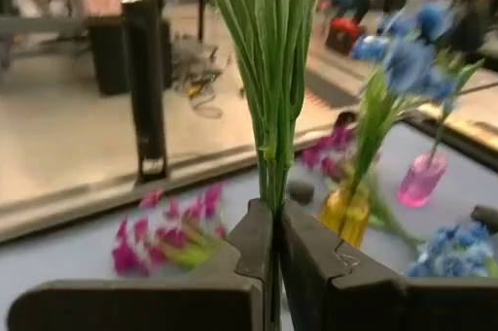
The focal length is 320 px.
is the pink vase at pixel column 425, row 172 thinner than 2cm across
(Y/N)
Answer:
N
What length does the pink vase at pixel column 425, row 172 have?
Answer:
9.3cm
